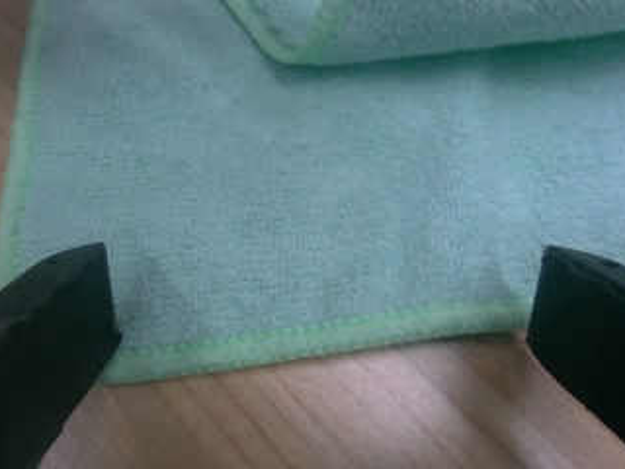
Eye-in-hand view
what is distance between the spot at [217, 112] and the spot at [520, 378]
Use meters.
That's roughly 0.103 m.
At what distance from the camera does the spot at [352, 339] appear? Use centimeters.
9.8 cm.
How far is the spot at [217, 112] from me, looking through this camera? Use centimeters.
That's 12.0 cm.
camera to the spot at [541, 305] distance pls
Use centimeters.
The depth is 8.3 cm.
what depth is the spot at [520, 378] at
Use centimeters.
About 9.9 cm from the camera.
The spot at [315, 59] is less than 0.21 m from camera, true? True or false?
true
